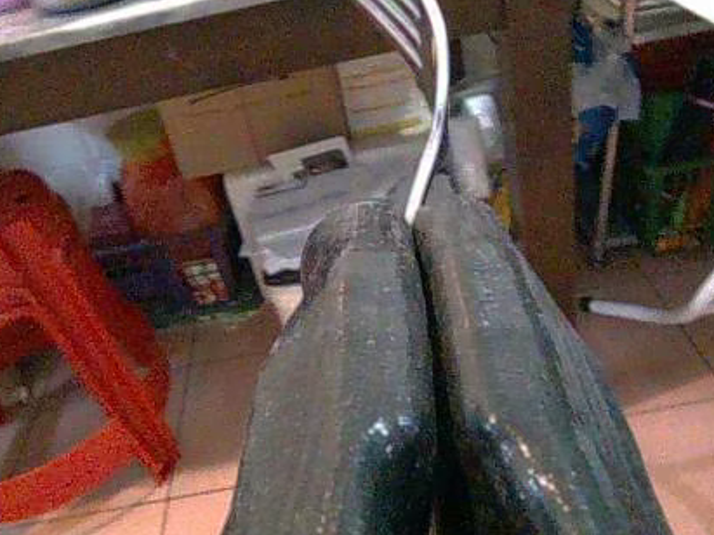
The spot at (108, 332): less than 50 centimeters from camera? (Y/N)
N
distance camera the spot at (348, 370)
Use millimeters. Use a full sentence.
The spot at (348, 370) appears at a camera distance of 62 millimeters.
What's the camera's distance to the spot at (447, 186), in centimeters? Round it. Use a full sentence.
The camera is separated from the spot at (447, 186) by 9 centimeters.
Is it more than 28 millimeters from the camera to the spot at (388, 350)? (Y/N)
Y
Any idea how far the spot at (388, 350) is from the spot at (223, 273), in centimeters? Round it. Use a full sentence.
The spot at (223, 273) lies at a distance from the spot at (388, 350) of about 131 centimeters.
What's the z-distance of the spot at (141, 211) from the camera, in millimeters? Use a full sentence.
The camera is separated from the spot at (141, 211) by 1274 millimeters.
